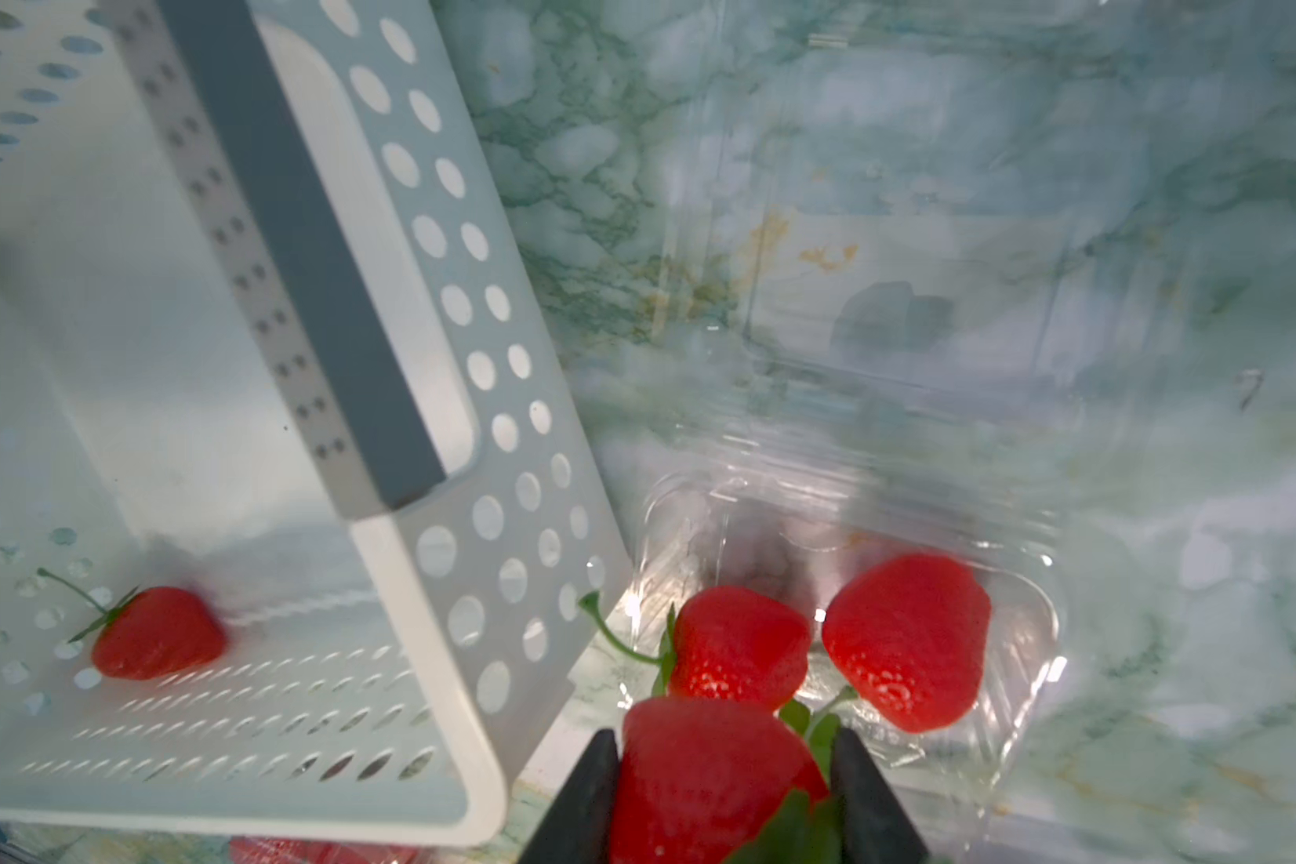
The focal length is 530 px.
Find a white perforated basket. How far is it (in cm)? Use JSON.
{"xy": [357, 478], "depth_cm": 8.4}
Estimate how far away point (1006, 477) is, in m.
0.14
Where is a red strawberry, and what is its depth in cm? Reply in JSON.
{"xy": [910, 615], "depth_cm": 12.4}
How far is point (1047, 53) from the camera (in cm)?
11.0
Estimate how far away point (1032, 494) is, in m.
0.13
